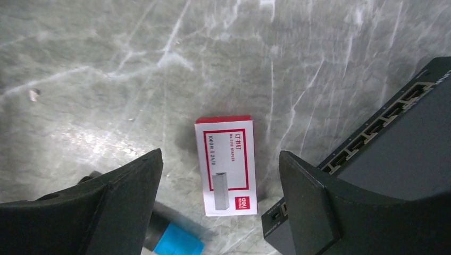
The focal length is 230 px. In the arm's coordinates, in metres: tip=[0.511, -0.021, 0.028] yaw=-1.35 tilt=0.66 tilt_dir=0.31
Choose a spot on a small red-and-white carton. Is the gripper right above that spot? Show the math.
Small red-and-white carton: at (224, 133)
Spot straight below the gripper: (221, 154)
Offset right in the image ≈ 0.002 m
Offset up in the image ≈ 0.015 m
Image right, in the arm's axes = (cos(yaw), sin(yaw)) = (cos(-1.35), sin(-1.35)) = (0.219, -0.976)
Image up, in the arm's axes = (-sin(yaw), cos(yaw)) = (0.976, 0.219)
Move = offset right · image right + offset up · image up = 0.002 · (0.219, -0.976) + 0.015 · (0.976, 0.219) = (0.015, 0.001) m
New position = tip + move = (0.511, -0.021) + (0.015, 0.001) = (0.526, -0.020) m
Length of the move = √(0.015² + 0.001²) = 0.015 m
Lined up (within 0.02 m)? 0.015 < 0.02, so yes
